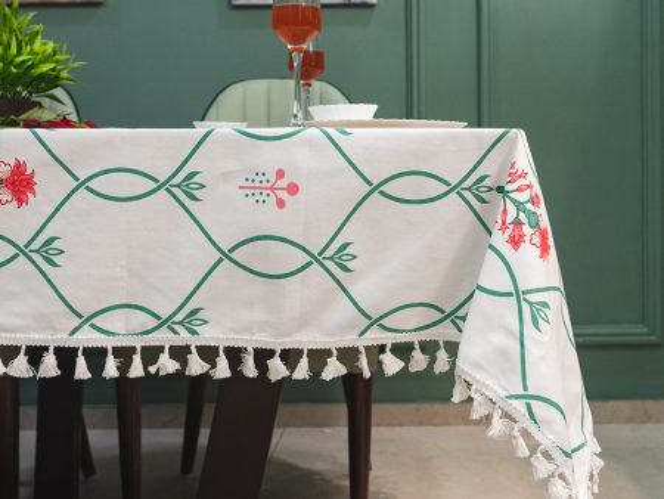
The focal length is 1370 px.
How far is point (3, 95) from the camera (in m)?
2.436
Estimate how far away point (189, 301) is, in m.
2.290
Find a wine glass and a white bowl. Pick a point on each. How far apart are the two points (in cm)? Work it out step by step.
Wine glass: pixel (309, 71), depth ~ 292.1 cm
White bowl: pixel (343, 111), depth ~ 247.4 cm
Gap in the image plane ~ 14.7 cm
Depth gap = 292.1 - 247.4 = 44.7 cm
Straight-line distance = sqrt(gap in the image plane**2 + depth gap**2) = sqrt(14.7**2 + 44.7**2) = 47.1 cm
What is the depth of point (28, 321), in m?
2.302
